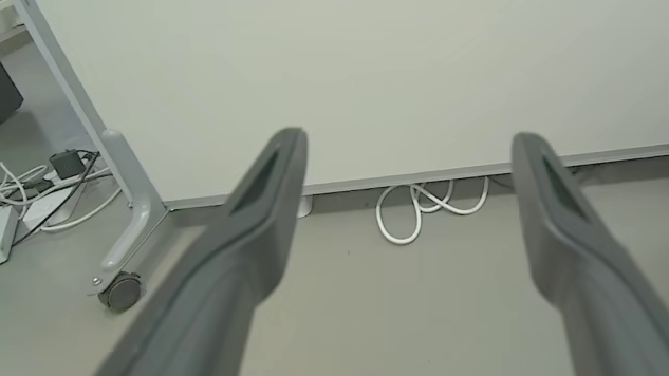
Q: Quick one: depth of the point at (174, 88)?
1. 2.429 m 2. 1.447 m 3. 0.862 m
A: 3.
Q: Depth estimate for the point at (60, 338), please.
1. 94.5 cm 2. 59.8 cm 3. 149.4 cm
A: 1.
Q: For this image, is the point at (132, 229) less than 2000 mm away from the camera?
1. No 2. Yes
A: 2.
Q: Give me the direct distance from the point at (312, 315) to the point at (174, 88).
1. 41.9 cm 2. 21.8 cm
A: 1.
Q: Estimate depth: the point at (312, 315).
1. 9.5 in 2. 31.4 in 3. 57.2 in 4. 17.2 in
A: 2.
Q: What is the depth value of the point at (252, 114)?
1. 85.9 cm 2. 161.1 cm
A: 1.
